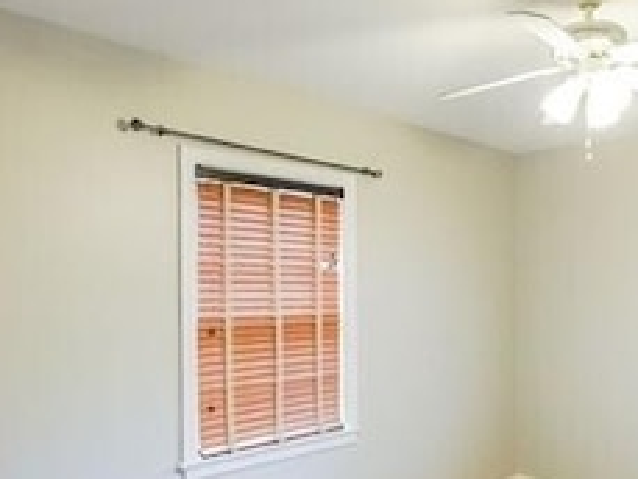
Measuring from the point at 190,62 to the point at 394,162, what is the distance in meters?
1.21

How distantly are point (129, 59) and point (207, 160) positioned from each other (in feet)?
1.56

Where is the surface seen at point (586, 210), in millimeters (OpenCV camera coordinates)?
(1724, -198, 4334)

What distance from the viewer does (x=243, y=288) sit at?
3.51 meters

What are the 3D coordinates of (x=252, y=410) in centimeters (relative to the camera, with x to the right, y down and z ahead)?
(-27, 82, 349)

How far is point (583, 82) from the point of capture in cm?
238

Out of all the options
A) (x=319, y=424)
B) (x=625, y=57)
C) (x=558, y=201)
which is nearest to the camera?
(x=625, y=57)

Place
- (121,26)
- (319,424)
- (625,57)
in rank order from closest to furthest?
1. (625,57)
2. (121,26)
3. (319,424)

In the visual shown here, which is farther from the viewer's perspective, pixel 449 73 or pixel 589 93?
pixel 449 73

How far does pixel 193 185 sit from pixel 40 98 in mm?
624

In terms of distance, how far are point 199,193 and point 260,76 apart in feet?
2.05

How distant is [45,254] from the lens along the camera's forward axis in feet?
9.79

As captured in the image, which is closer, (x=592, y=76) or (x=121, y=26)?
(x=592, y=76)

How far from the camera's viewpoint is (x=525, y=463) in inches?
182

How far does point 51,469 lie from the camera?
2.93m

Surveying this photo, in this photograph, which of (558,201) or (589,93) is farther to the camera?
(558,201)

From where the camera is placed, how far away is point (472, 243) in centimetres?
448

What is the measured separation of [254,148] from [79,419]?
1.38 m

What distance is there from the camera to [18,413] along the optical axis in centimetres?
288

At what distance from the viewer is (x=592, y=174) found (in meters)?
4.31

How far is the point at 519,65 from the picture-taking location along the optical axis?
3.08m

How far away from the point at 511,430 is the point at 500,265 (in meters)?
1.15

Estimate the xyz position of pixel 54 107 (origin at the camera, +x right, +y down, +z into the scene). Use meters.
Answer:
(-0.90, -0.46, 3.07)
